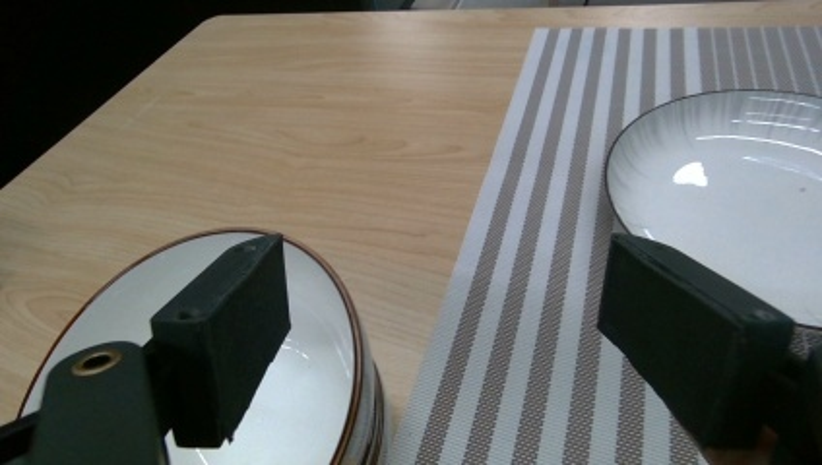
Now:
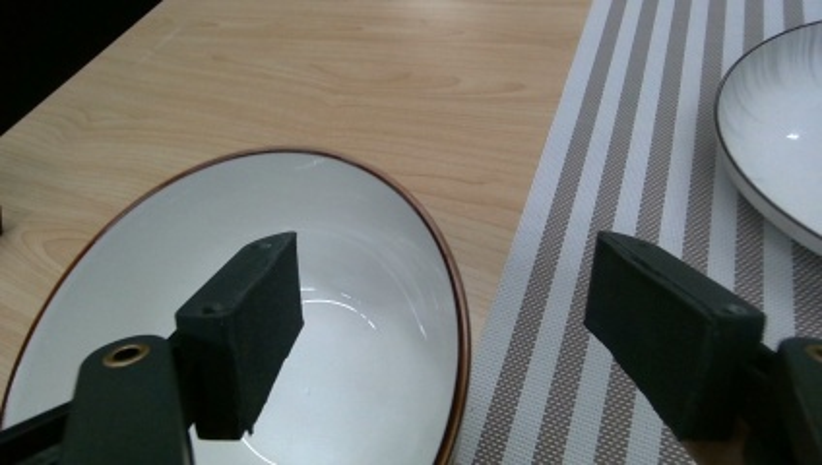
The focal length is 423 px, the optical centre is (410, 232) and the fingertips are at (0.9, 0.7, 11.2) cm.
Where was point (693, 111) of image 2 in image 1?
[598, 169]
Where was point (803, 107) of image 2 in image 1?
[681, 167]
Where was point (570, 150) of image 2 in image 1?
[498, 204]
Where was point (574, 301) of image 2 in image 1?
[497, 337]
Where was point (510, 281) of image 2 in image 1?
[444, 321]
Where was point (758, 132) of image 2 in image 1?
[644, 187]
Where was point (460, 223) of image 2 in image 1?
[403, 271]
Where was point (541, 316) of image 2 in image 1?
[469, 354]
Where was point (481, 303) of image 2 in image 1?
[420, 341]
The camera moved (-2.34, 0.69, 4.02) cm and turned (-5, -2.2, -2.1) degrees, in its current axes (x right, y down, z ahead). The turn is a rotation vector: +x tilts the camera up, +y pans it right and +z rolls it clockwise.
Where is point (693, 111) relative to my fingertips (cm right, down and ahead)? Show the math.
Match in image 1: (598, 169)
Lens distortion: small
Without the rotation = (598, 169) rotated by (5, 2.2, 2.1) degrees = (624, 137)
Disparity in x = 624 - 693 = -69 px
Pixels from centre = 624 - 410 = 214 px
Depth = (focal length * move right - pixels from centre * move ahead) / disparity = (423 * (-2.34) - 214 * 4.02) / (-69) = (-989.82 - 860.28) / (-69) = -1850.1 / (-69) = 26.8 cm
Right of the camera ≈ 18.1 cm
Down from the camera ≈ -7.7 cm
Offset = (right, down, depth) - fingertips = (18.1, -7.7, 26.8) - (0.9, 0.7, 11.2) = (17.2, -8.4, 15.6) cm
If I closed now, would that point be between the fingertips? no
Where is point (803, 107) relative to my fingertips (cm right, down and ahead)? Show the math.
Match in image 1: (681, 167)
Lens distortion: small
Without the rotation = (681, 167) rotated by (5, 2.2, 2.1) degrees = (712, 137)
Disparity in x = 712 - 803 = -91 px
Pixels from centre = 712 - 410 = 302 px
Depth = (focal length * move right - pixels from centre * move ahead) / disparity = (423 * (-2.34) - 302 * 4.02) / (-91) = (-989.82 - 1214.04) / (-91) = -2203.86 / (-91) = 24.2 cm
Right of the camera ≈ 22.7 cm
Down from the camera ≈ -7.2 cm
Offset = (right, down, depth) - fingertips = (22.7, -7.2, 24.2) - (0.9, 0.7, 11.2) = (21.8, -7.9, 13.0) cm
If I closed now, would that point be between the fingertips? no
